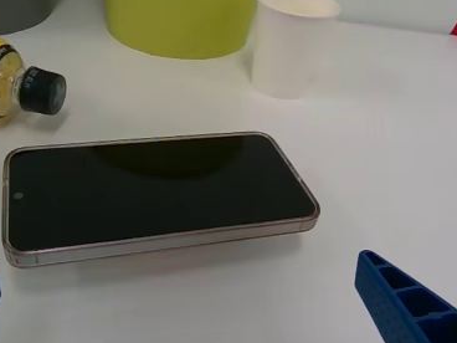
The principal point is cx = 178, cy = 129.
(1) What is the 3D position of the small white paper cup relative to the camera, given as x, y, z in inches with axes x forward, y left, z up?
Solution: (15.6, -3.6, 3.0)
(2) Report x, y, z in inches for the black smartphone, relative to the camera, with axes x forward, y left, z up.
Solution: (9.5, 2.5, -1.5)
